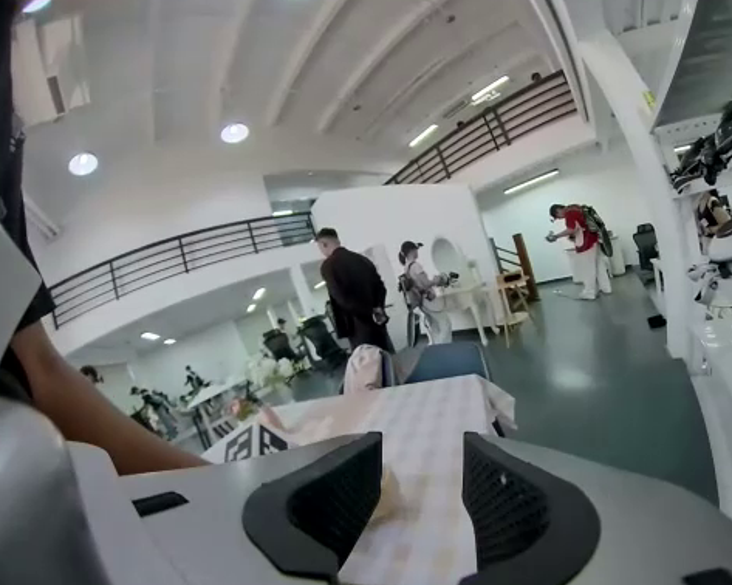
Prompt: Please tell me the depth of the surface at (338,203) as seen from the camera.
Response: 505.4 centimeters

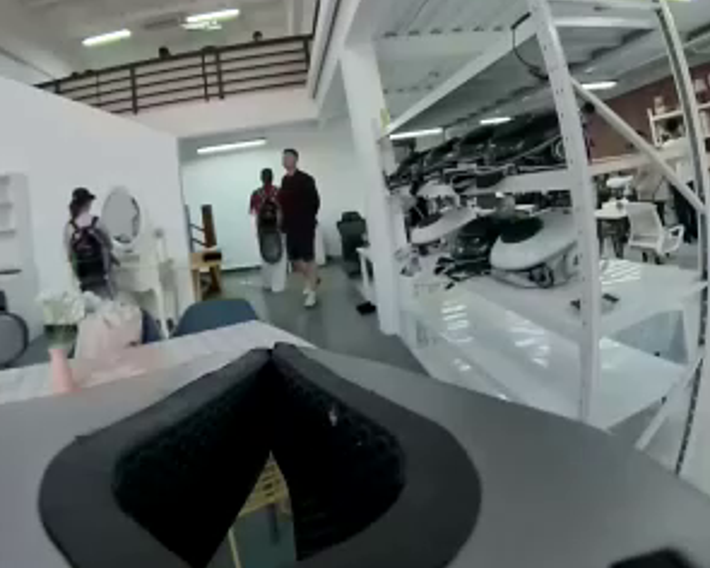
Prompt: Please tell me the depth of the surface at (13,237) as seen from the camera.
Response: 298.4 centimeters

